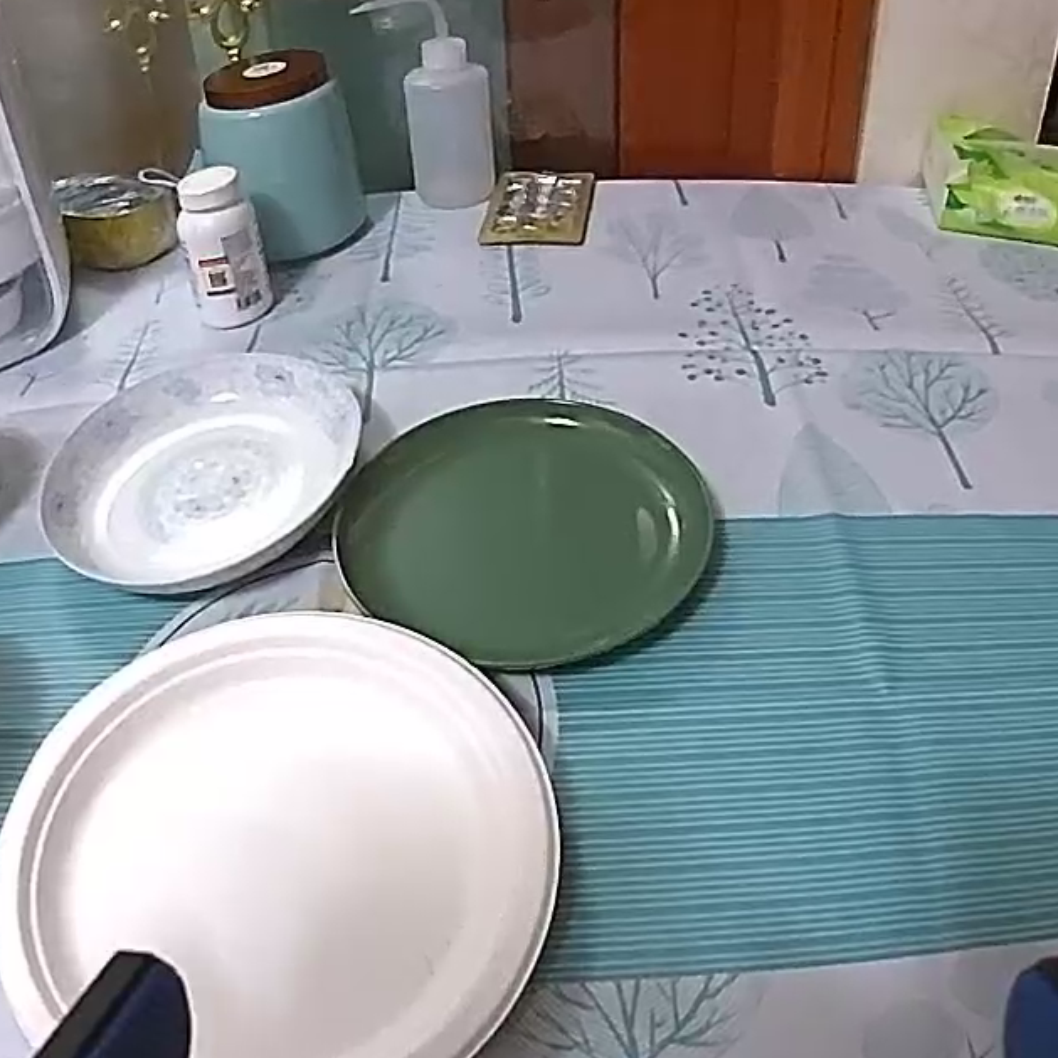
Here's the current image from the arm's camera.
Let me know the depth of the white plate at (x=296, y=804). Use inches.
It's about 15.9 in away.

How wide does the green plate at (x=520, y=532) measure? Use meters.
Maybe 0.177 m.

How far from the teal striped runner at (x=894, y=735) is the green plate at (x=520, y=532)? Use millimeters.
Approximately 198 mm.

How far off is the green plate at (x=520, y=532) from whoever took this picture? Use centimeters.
Around 48.7 cm.

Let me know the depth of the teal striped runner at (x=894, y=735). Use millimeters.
Estimated at 422 mm.

